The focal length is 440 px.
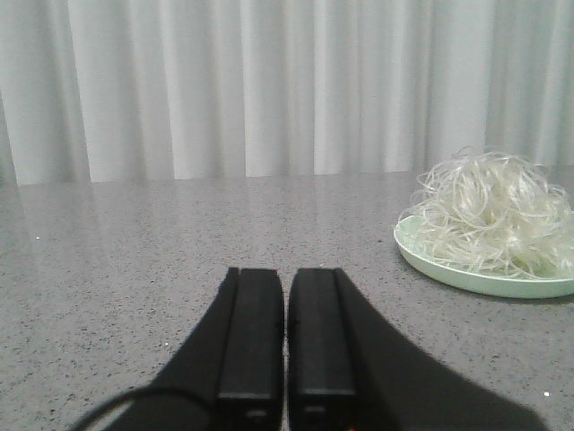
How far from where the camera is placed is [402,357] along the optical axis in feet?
0.25

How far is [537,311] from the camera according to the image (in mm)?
329

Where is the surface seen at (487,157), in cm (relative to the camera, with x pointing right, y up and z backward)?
(18.1, 3.4, -40.1)

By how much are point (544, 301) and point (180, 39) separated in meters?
0.65

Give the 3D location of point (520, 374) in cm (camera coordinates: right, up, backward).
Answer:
(13.8, -10.6, -26.3)

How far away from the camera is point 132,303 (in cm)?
36.8

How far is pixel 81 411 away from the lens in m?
0.25

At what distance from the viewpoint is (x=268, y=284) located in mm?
106

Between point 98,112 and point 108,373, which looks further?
point 98,112

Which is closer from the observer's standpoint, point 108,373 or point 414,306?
point 108,373

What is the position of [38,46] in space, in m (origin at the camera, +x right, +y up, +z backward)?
(-0.428, 0.256, -0.761)

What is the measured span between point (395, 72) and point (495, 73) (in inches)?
7.02

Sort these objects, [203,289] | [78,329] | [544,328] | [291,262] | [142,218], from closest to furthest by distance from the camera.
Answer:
[544,328] < [78,329] < [203,289] < [291,262] < [142,218]

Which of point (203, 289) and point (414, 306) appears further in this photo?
point (203, 289)

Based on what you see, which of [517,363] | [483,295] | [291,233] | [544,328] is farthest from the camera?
[291,233]

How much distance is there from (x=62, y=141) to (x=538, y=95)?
2.825ft

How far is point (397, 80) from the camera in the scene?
29.99 inches

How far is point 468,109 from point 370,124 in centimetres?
17.0

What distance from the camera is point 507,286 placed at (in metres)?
0.34

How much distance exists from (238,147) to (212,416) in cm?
75.4

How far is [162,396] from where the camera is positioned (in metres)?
0.07

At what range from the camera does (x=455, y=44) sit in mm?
759

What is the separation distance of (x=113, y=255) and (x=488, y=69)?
662mm
